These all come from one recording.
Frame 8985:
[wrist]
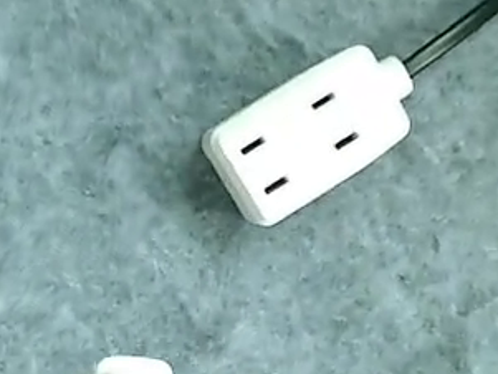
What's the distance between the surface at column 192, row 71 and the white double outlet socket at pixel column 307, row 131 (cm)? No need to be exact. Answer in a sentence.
In the real scene, the surface at column 192, row 71 and the white double outlet socket at pixel column 307, row 131 are separated by 4 cm, point to point.
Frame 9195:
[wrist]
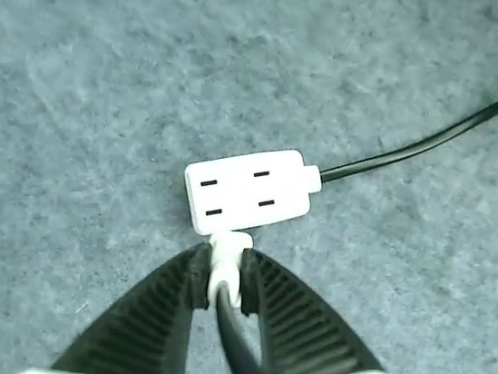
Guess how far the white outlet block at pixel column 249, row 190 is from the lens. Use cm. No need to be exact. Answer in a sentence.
In camera coordinates, the white outlet block at pixel column 249, row 190 has a depth of 17 cm.
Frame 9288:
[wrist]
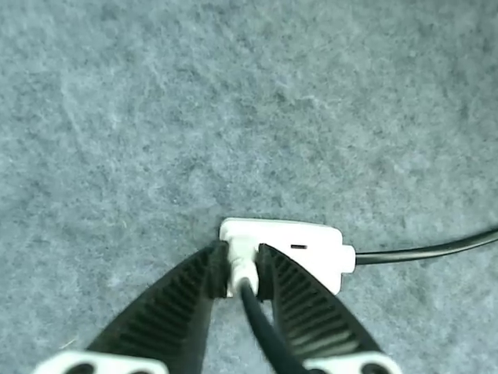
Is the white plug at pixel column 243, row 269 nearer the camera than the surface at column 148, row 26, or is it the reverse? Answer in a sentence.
In this photo, of the white plug at pixel column 243, row 269 and the surface at column 148, row 26, the one closer to the camera is the white plug at pixel column 243, row 269.
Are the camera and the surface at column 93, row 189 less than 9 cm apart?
No
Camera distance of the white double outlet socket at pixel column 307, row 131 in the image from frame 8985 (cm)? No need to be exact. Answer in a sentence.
In camera coordinates, the white double outlet socket at pixel column 307, row 131 in the image from frame 8985 has a depth of 20 cm.
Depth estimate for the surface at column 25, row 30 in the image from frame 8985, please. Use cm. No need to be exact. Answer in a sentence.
The distance between the lens and the surface at column 25, row 30 in the image from frame 8985 is 20 cm.
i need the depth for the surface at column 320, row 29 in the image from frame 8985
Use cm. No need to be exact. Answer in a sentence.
The surface at column 320, row 29 in the image from frame 8985 sits 22 cm from the camera.
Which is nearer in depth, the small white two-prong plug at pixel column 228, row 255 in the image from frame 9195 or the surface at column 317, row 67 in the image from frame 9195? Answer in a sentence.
Depth-wise, of the small white two-prong plug at pixel column 228, row 255 in the image from frame 9195 and the surface at column 317, row 67 in the image from frame 9195, the nearer is the small white two-prong plug at pixel column 228, row 255 in the image from frame 9195.
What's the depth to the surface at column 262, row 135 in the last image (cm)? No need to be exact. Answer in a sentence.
The surface at column 262, row 135 in the last image has a depth from the camera of 15 cm.
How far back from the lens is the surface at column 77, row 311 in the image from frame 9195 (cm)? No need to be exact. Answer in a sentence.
The camera sees the surface at column 77, row 311 in the image from frame 9195 at a depth of 19 cm.
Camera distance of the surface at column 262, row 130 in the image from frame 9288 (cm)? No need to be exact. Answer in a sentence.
The depth at the surface at column 262, row 130 in the image from frame 9288 is 15 cm.
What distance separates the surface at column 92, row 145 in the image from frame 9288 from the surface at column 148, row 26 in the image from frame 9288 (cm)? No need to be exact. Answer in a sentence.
Between the surface at column 92, row 145 in the image from frame 9288 and the surface at column 148, row 26 in the image from frame 9288, the distance is 5 cm.
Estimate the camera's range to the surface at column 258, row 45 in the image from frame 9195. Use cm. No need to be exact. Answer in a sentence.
The surface at column 258, row 45 in the image from frame 9195 is at a depth of 18 cm.
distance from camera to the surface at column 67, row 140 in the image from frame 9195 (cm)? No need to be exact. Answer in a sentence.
Relative to the camera, the surface at column 67, row 140 in the image from frame 9195 sits at a depth of 18 cm.
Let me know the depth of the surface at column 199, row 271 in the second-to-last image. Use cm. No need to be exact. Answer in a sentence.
From where the picture was taken, the surface at column 199, row 271 in the second-to-last image is about 12 cm away.
